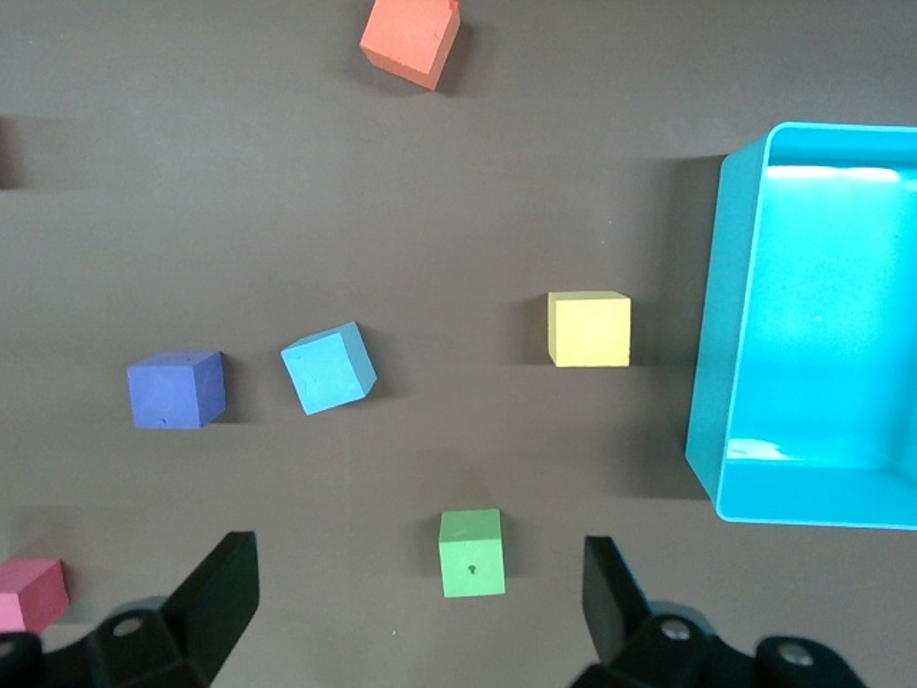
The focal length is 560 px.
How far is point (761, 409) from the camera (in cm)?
54.5
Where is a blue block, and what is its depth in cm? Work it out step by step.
Position in the image: (327, 367)
Edge pixels: (293, 384), (368, 355)
Span in the image = √((368 − 293)² + (384 − 355)²) = 80 px
Physical span ≈ 7.4 cm
Depth = focal length × physical span ÷ span in the image = 560 × 7.4 ÷ 80 = 51.8 cm
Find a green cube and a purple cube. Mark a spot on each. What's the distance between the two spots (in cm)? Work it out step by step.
Green cube: pixel (472, 551), depth ≈ 53.0 cm
Purple cube: pixel (176, 389), depth ≈ 50.1 cm
Difference across the image ≈ 31.1 cm
Depth difference = 53.0 − 50.1 = 2.9 cm
Total distance = √(difference across the image² + depth difference²) = √(31.1² + 2.9²) = 31.2 cm
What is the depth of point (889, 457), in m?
0.55
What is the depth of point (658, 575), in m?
0.59
